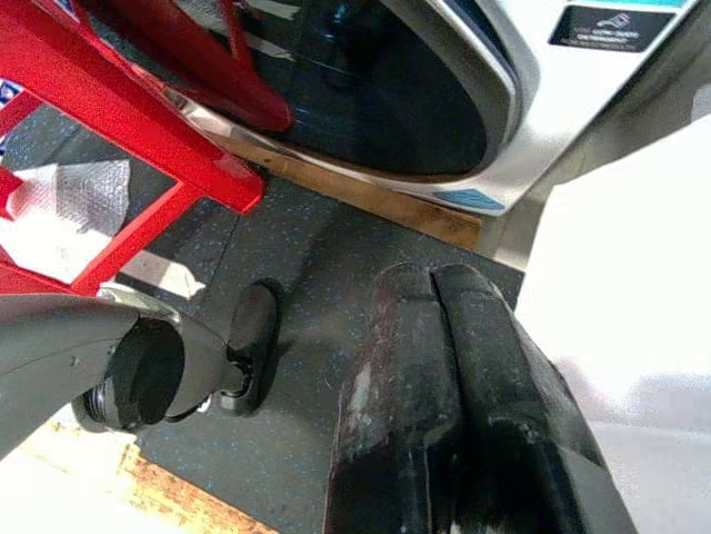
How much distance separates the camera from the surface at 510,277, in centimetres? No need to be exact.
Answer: Depth: 63 centimeters.
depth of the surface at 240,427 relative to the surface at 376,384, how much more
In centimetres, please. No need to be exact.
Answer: Around 60 centimeters, I think.
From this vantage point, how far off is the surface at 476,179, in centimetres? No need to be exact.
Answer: Somewhere near 52 centimeters.
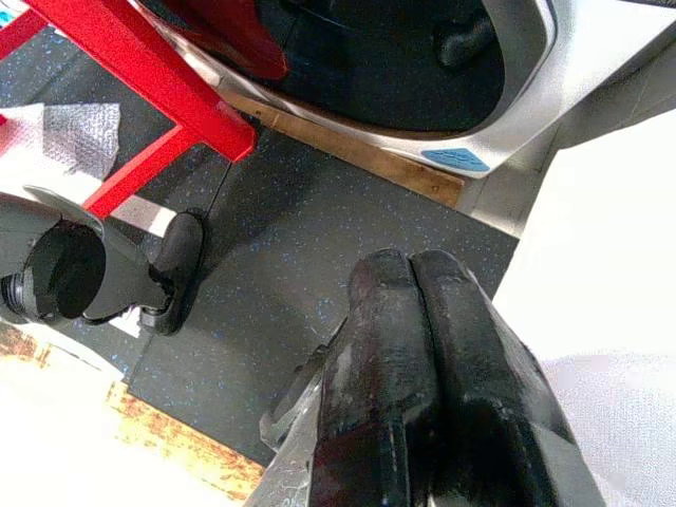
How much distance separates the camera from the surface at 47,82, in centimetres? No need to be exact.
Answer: Depth: 73 centimeters.
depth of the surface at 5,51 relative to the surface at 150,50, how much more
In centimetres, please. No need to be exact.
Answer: Around 20 centimeters, I think.
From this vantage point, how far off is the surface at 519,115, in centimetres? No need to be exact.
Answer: Somewhere near 42 centimeters.
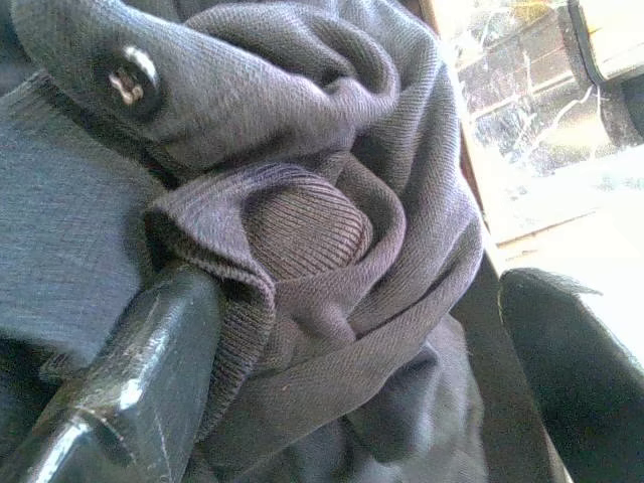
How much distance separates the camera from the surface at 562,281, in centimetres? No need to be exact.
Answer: Depth: 8 centimeters.
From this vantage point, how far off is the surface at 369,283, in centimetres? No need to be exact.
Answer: Somewhere near 10 centimeters.
